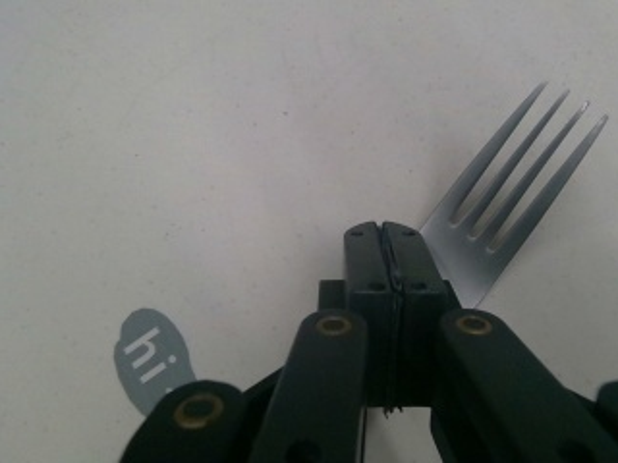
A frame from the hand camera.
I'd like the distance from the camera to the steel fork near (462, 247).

11.4 cm

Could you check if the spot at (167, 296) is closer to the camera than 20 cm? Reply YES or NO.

YES

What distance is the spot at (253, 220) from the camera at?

12.3 cm

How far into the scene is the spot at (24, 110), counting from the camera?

14.0 cm

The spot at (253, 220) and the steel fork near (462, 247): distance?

6.0 cm

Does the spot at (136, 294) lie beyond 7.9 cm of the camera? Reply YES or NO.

YES

